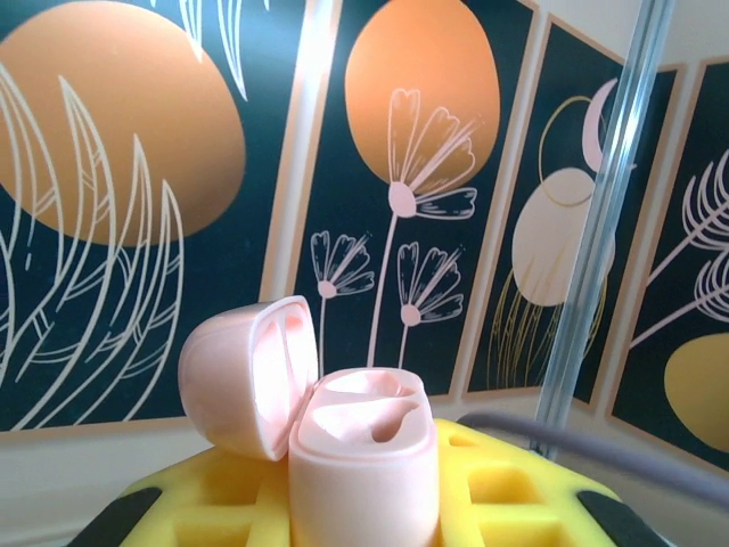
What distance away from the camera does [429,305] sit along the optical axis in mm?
688

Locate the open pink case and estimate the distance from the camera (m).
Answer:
(365,456), 0.054 m

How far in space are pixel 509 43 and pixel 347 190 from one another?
1.116ft

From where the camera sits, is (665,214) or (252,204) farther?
(665,214)

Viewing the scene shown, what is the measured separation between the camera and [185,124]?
46.1 centimetres

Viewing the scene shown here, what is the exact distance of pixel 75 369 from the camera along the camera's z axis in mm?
459

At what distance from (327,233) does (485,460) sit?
0.511m

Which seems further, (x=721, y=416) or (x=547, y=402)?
(x=547, y=402)

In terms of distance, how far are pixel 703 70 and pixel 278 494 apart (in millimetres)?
949

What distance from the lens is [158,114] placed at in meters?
0.446

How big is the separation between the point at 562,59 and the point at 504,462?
2.647 feet

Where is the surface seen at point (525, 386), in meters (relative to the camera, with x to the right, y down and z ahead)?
(0.312, 0.212, 0.858)

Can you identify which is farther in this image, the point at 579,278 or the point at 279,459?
the point at 579,278

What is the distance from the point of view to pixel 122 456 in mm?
500

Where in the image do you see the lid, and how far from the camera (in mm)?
(245, 376), 62 mm

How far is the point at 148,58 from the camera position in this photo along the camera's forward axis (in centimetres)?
43.1

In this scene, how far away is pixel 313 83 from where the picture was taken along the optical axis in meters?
0.520

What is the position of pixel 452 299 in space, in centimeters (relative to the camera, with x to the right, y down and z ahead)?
(14.2, 3.6, 70.9)

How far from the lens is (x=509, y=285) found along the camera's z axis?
0.771 metres
